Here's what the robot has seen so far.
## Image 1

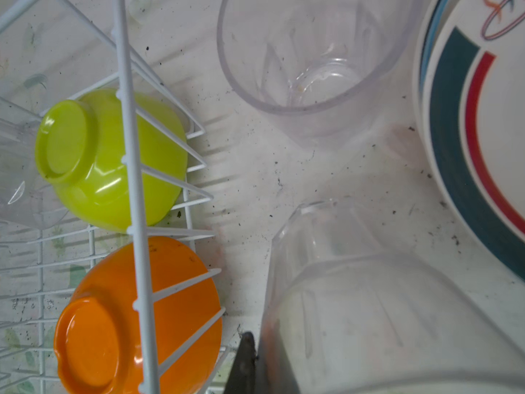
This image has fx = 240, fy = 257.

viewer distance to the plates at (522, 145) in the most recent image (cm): 11.5
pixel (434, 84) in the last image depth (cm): 12.0
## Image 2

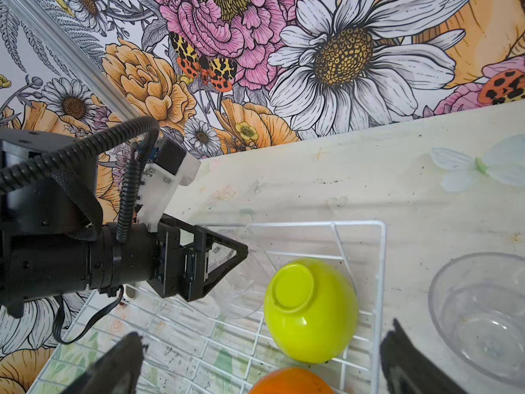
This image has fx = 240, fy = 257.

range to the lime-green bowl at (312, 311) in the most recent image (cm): 23.7
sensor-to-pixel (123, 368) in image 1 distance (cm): 13.0
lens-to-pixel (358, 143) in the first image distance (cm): 17.4
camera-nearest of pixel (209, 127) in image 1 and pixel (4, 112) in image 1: pixel (209, 127) in image 1
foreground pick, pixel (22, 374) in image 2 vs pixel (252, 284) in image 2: pixel (252, 284) in image 2
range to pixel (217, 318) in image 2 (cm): 38.4
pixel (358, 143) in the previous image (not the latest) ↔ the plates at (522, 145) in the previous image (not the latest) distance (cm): 8.1
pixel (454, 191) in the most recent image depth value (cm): 31.8
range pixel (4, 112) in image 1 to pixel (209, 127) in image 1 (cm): 34.6
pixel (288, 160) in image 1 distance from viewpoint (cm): 19.2
